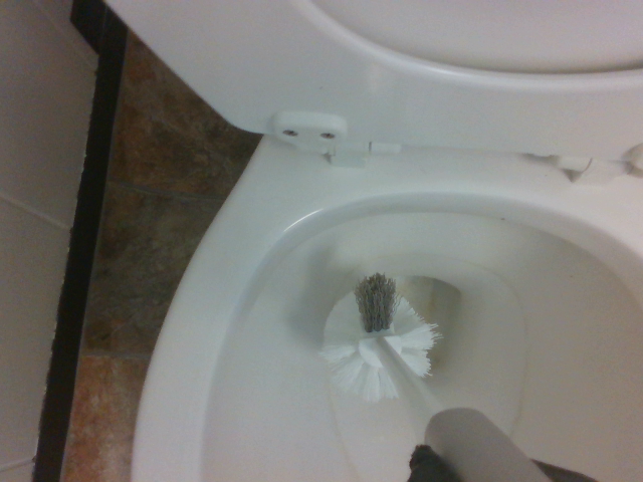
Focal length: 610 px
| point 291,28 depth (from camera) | 0.250 metres. |
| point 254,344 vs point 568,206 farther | Point 254,344. |
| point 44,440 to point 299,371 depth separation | 0.186 metres. |
